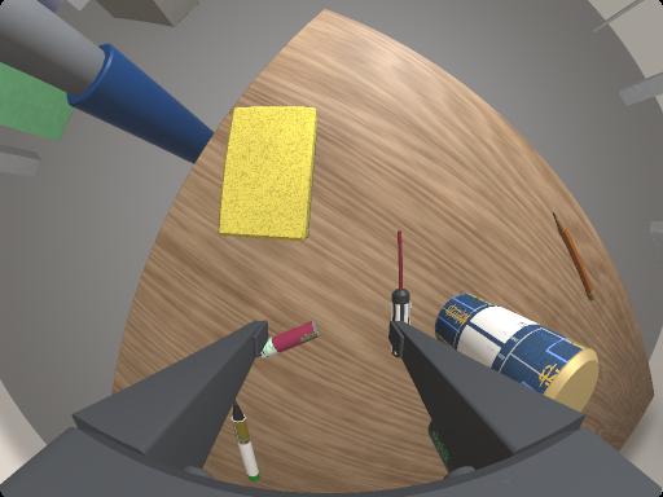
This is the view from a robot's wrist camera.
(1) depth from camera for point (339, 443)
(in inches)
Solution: 8.2 inches
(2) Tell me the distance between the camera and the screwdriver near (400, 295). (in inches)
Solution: 7.2 inches
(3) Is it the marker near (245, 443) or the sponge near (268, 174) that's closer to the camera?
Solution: the sponge
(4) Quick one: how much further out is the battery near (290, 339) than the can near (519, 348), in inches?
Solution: 3.3 inches
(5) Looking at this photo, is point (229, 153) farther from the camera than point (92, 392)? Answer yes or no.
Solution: no
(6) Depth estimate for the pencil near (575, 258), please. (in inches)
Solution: 7.6 inches
